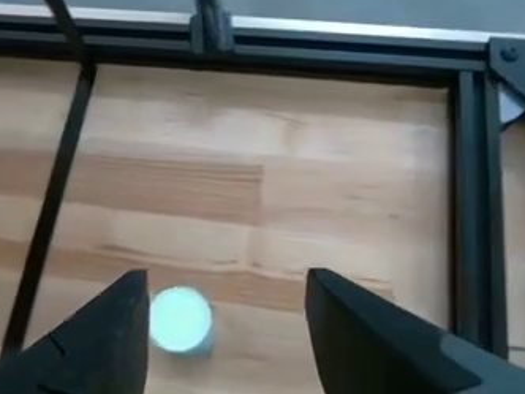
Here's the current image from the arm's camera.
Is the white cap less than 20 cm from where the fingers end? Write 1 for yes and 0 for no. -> 1
